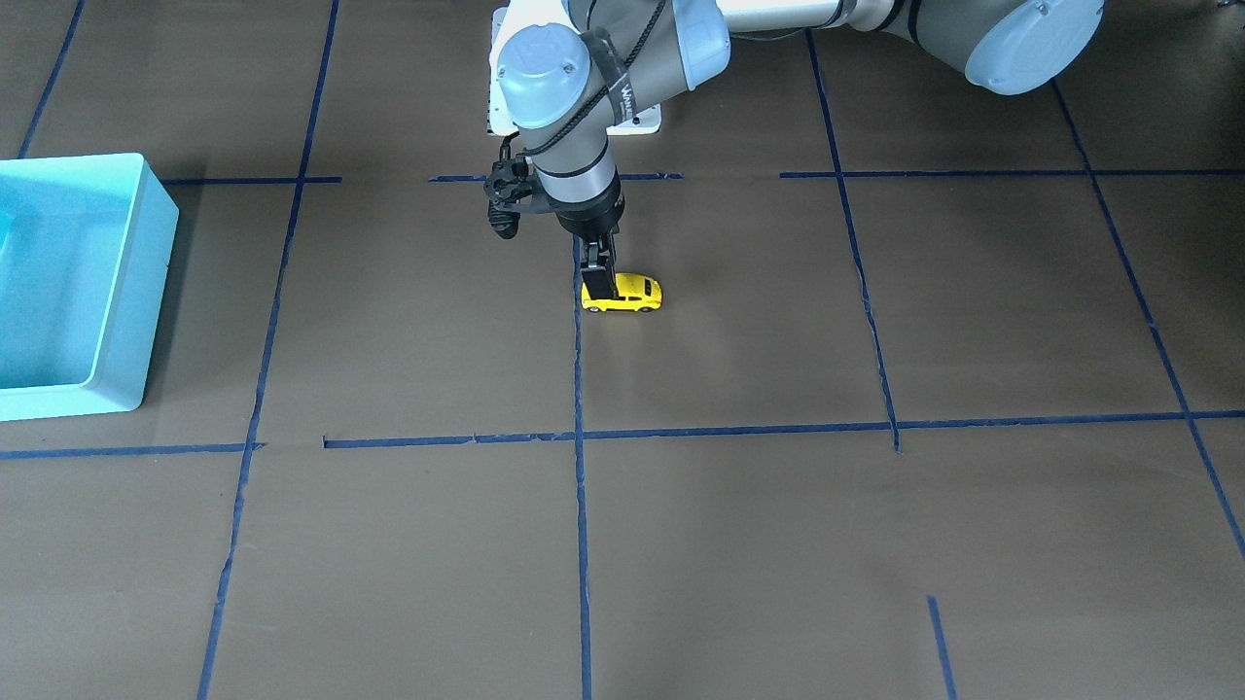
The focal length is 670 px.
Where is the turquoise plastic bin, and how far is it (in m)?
(88, 242), 0.911 m
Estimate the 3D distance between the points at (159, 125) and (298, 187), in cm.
25.1
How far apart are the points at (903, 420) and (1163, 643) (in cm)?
36.8
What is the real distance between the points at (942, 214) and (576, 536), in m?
0.712
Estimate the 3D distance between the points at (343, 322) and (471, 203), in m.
0.244
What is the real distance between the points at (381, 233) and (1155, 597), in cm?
106.9
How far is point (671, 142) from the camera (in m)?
1.024
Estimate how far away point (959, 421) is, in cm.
86.3
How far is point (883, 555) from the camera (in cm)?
78.8
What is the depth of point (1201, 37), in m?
1.189
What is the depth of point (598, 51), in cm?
54.7
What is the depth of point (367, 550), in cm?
76.8
